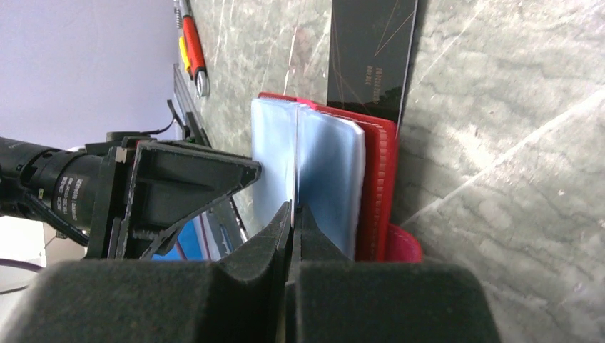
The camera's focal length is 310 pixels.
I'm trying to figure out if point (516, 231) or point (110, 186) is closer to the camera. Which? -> It looks like point (516, 231) is nearer.
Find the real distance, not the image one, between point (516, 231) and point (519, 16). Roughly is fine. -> Straight line: 6 centimetres.
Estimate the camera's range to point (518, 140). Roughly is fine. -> It's roughly 9 centimetres from the lens.
